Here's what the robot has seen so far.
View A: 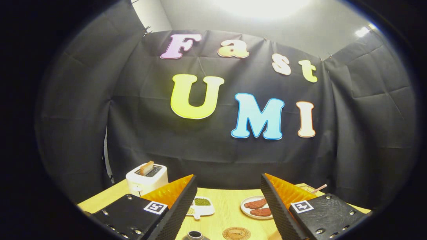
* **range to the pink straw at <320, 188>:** 35 cm
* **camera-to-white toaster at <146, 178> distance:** 38 cm
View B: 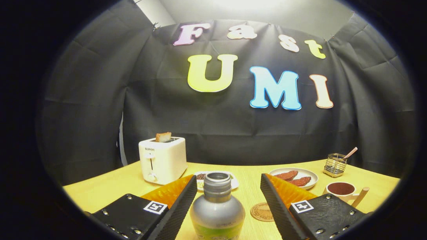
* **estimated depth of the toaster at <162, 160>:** 35 cm
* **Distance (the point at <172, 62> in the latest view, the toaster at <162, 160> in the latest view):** 72 cm
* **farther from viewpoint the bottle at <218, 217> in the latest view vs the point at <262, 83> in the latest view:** the point at <262, 83> in the latest view
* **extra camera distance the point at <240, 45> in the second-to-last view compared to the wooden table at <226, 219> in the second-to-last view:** 45 cm
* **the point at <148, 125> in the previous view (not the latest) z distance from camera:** 71 cm
